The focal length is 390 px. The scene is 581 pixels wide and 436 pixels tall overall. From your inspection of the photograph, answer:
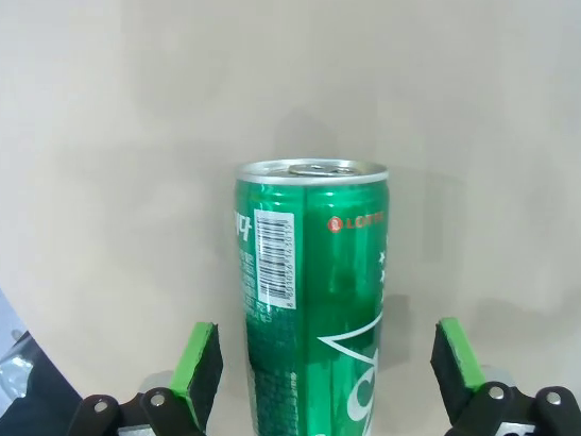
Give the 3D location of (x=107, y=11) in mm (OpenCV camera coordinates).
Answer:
(-83, -93, 144)

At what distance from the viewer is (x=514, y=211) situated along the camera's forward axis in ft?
0.478

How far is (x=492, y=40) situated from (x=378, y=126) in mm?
61

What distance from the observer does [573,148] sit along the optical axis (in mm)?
135

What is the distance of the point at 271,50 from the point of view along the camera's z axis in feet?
0.466

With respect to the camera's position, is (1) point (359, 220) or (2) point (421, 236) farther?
(2) point (421, 236)

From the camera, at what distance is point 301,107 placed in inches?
5.76

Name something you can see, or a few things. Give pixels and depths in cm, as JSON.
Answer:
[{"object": "green can", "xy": [312, 317], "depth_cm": 11.0}]

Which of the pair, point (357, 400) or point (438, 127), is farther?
point (438, 127)

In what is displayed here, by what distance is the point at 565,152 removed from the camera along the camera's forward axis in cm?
13.6

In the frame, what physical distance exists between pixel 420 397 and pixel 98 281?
0.566ft

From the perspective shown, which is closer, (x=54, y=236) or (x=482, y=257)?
(x=482, y=257)

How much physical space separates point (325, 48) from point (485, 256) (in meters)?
0.110

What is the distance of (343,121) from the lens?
0.146 metres

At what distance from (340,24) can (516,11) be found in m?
0.076

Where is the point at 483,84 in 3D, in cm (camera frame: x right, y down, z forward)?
(7.7, -5.4, 13.5)

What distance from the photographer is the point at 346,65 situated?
14.0 centimetres

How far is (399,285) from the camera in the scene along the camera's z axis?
6.28 inches
